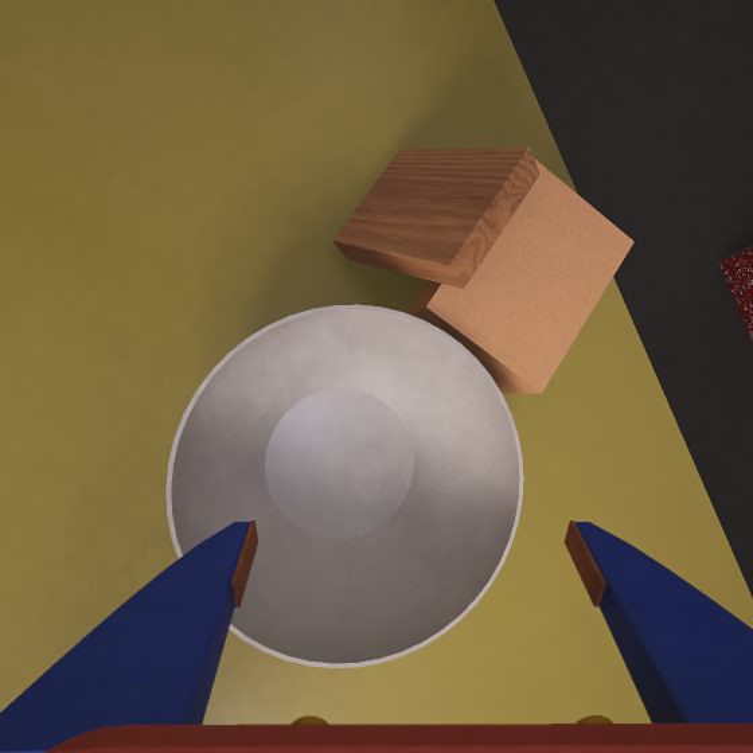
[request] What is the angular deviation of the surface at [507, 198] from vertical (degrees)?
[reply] ~52 deg
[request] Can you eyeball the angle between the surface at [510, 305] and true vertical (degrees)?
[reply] ~90 deg
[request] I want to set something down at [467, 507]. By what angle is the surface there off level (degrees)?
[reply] ~58 deg
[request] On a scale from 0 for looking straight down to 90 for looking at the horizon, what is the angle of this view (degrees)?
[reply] ~11 deg
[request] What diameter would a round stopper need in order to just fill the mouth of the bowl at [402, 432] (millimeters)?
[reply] ~175 millimeters
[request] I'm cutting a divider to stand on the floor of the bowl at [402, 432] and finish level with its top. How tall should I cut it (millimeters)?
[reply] ~67 millimeters
